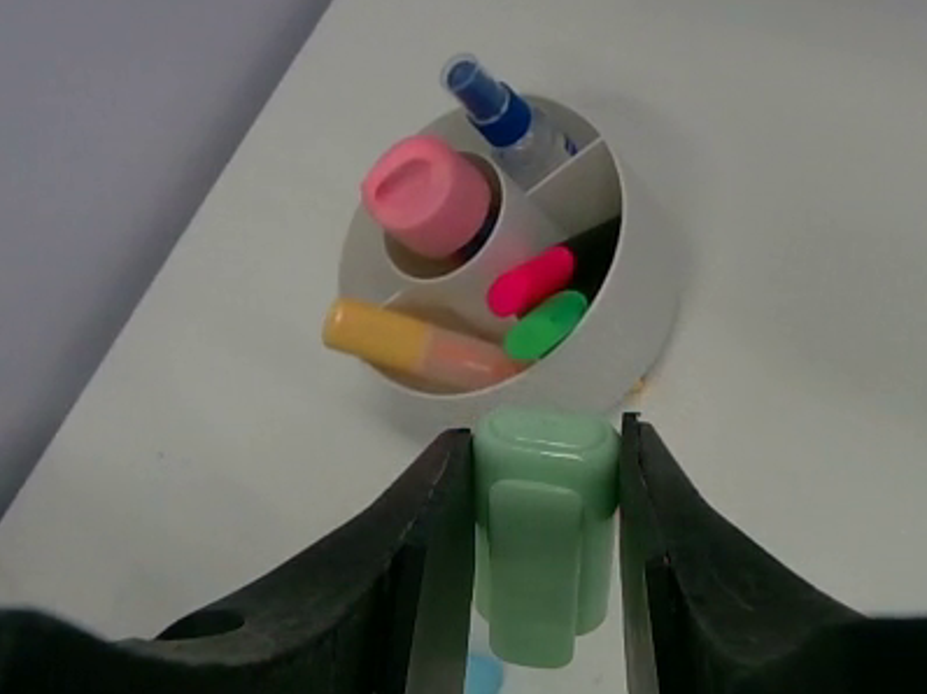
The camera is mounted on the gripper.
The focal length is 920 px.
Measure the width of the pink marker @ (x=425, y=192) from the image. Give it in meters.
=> Width-wise, the pink marker @ (x=425, y=192) comes in at 0.053 meters.
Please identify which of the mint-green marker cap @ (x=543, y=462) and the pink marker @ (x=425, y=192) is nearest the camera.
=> For the mint-green marker cap @ (x=543, y=462) versus the pink marker @ (x=425, y=192), closer to the camera is the mint-green marker cap.
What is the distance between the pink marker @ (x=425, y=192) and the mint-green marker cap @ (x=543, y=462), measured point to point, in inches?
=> Taking depth into account, the pink marker @ (x=425, y=192) and the mint-green marker cap @ (x=543, y=462) are 8.9 inches apart.
